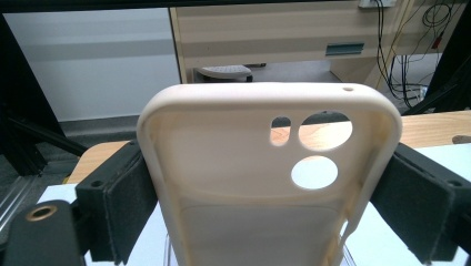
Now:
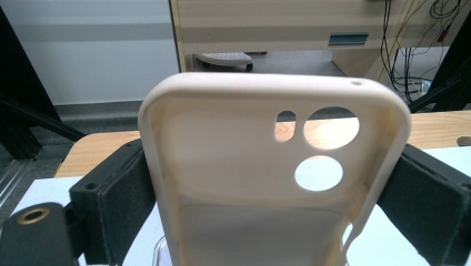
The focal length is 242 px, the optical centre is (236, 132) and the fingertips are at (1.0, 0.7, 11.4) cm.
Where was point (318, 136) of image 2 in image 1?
[317, 140]
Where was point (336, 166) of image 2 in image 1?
[331, 165]
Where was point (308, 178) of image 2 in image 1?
[304, 178]
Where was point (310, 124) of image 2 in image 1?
[309, 128]
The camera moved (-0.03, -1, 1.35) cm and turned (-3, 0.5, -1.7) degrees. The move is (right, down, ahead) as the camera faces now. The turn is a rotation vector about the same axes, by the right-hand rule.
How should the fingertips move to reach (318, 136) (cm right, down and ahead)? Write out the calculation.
Same point in image 1: (317, 140)
Lens distortion: small
With the camera's turn undone = (317, 140) rotated by (3, -0.5, 1.7) degrees = (315, 130)
Disparity in y = 130 - 136 = -6 px, too small to triangulate
Depth ≈ 34.1 cm
Right of the camera = (x - centre x) · depth / focal length = (318 - 236) · 34.1 / 242 = 11.6 cm
Down from the camera = (y - centre y) · depth / focal length = (136 - 132) · 34.1 / 242 = 0.6 cm
From the fingertips = (right, down, depth) - fingertips = (11.6, 0.6, 34.1) - (1.0, 0.7, 11.4) = (10.6, -0.1, 22.7) cm
Between the fingers? no
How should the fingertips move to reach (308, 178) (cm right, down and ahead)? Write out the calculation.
Same point in image 1: (304, 178)
Lens distortion: small
With the camera's turn undone = (304, 178) rotated by (3, -0.5, 1.7) degrees = (300, 167)
Disparity in y = 167 - 178 = -11 px
Pixels from centre = 167 - 132 = 35 px
Depth = (focal length · move down - pixels from centre · move ahead) / disparity = (242 · (-1) - 35 · 1.35) / (-11) = (-242 - 47.25) / (-11) = -289.25 / (-11) = 26.3 cm
Right of the camera = (x - centre x) · depth / focal length = (308 - 236) · 26.3 / 242 = 7.8 cm
Down from the camera = (y - centre y) · depth / focal length = (178 - 132) · 26.3 / 242 = 5.0 cm
From the fingertips = (right, down, depth) - fingertips = (7.8, 5.0, 26.3) - (1.0, 0.7, 11.4) = (6.8, 4.3, 14.9) cm
Between the fingers? no
